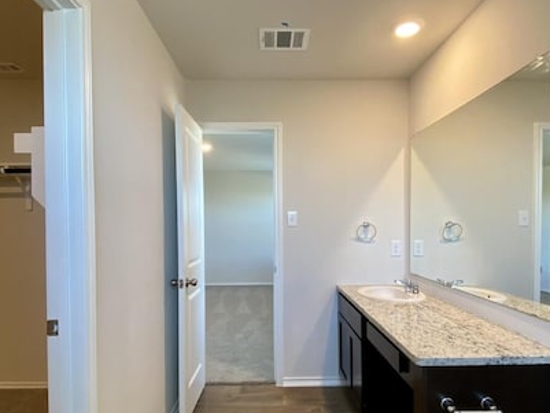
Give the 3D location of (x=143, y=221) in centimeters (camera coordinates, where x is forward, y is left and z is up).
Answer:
(203, 70, -9)

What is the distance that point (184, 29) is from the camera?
2.26 meters

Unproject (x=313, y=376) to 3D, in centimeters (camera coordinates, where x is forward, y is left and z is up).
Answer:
(290, -31, -135)

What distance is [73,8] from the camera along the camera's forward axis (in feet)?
4.51

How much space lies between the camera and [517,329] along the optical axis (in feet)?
5.31

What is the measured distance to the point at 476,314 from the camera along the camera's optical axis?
1.94 m

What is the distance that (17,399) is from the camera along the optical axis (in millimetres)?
2711

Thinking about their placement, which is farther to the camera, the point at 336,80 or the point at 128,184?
the point at 336,80

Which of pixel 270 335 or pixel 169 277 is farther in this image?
pixel 270 335

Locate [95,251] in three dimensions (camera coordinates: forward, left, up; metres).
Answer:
(1.41, 0.67, -0.17)

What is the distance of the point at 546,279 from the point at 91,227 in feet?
5.80

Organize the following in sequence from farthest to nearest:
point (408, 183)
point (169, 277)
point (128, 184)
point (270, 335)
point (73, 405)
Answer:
point (270, 335), point (408, 183), point (169, 277), point (128, 184), point (73, 405)

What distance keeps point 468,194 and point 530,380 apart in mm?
1123

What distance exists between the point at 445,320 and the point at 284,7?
5.89 ft

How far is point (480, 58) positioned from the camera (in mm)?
1989

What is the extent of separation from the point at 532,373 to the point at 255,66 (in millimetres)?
2399

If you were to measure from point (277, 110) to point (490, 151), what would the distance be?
1.57 m

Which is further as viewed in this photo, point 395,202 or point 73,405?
point 395,202

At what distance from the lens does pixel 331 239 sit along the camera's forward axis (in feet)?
9.72

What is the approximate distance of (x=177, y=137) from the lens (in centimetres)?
236

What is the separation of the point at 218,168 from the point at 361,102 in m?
4.67

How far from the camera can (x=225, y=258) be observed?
24.5 feet

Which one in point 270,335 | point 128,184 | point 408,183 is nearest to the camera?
point 128,184
